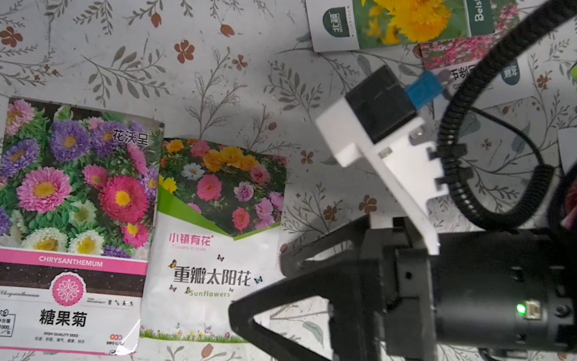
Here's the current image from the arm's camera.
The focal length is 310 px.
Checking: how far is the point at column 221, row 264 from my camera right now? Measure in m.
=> I'd say 0.24 m.
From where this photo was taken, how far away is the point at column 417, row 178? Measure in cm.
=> Maybe 15 cm.
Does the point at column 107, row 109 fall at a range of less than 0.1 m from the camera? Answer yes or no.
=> no
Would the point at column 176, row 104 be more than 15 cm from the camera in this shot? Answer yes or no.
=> yes
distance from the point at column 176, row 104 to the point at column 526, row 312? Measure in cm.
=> About 25 cm.
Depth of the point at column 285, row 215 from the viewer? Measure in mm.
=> 262 mm or so.
